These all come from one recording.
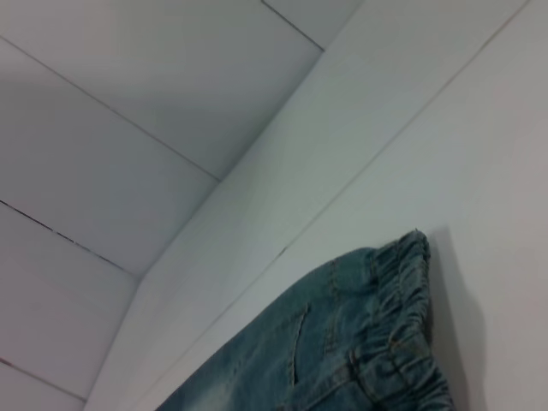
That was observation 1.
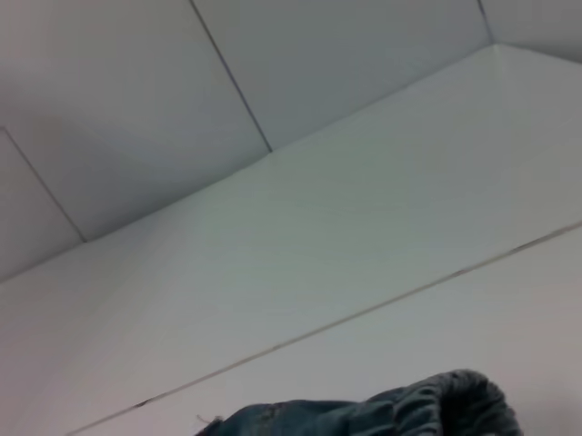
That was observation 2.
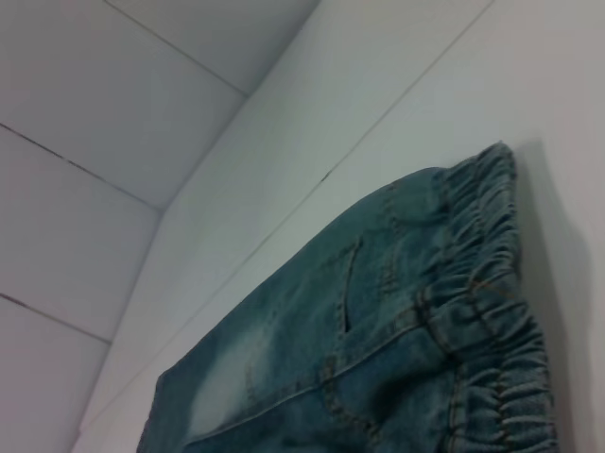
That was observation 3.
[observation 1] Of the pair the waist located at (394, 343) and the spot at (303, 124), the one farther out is the spot at (303, 124).
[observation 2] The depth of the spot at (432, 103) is 78.6 cm.
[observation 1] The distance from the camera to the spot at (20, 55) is 107.0 cm.
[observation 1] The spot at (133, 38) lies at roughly 102.8 cm from the camera.
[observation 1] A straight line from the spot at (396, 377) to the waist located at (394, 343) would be 1.6 cm long.
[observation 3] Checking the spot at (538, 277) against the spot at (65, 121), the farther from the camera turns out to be the spot at (65, 121).
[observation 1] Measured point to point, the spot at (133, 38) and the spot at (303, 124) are 41.1 cm apart.
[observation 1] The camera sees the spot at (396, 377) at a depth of 25.4 cm.
